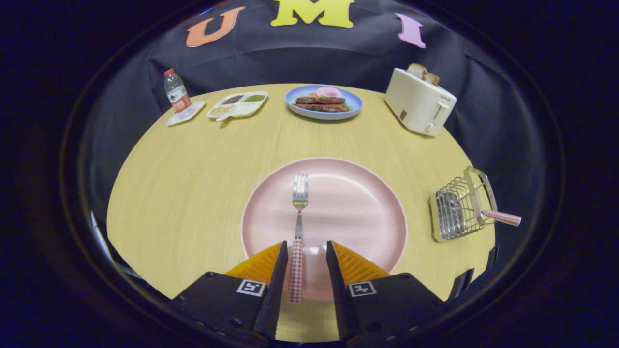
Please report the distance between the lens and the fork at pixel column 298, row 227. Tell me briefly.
Estimated at 6.9 inches.

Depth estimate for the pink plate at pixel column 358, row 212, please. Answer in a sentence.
It's roughly 7.7 inches from the lens.

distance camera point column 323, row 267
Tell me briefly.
About 5.8 inches.

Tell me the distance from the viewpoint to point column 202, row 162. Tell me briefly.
Roughly 9.4 inches.

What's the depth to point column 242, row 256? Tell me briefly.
Around 6.0 inches.

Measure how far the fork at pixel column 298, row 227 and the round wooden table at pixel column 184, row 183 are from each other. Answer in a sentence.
It's about 8.8 inches.

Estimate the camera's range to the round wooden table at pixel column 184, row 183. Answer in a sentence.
I'd estimate 8.1 inches.

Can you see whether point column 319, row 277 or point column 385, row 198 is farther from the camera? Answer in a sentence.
It's point column 385, row 198.

